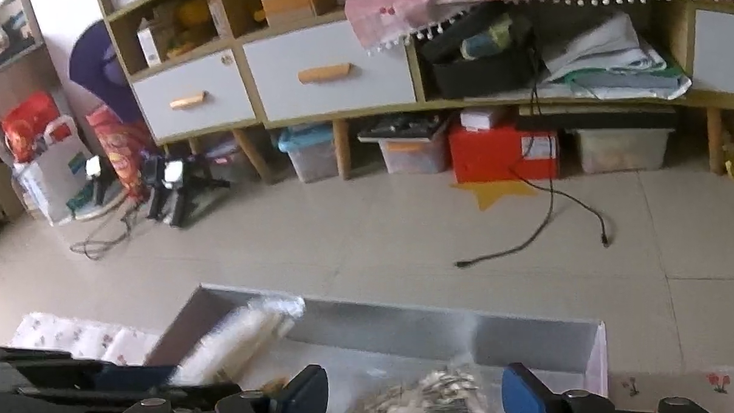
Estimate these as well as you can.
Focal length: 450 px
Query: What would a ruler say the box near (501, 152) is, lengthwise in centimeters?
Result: 22.4 centimeters
